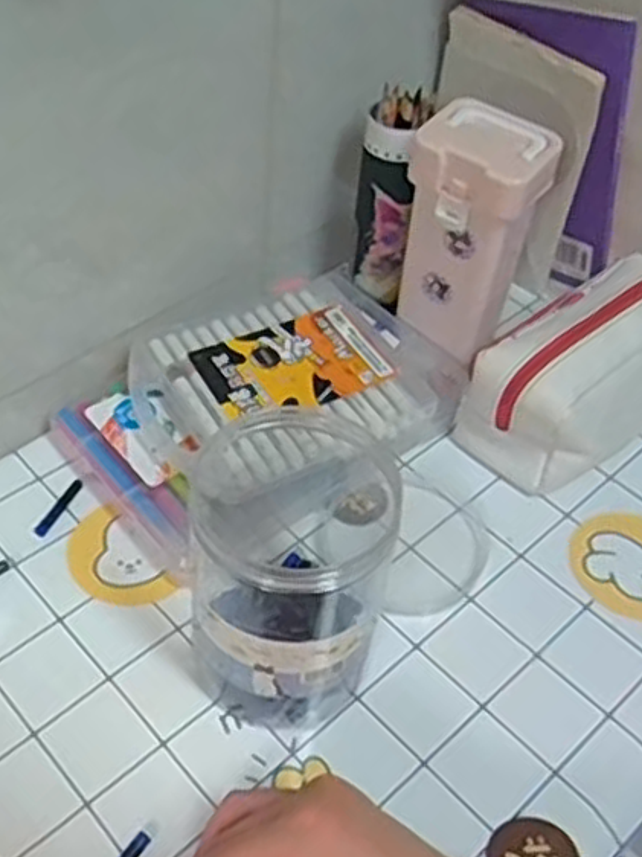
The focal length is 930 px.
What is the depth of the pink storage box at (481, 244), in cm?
63.7
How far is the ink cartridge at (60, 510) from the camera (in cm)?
58.9
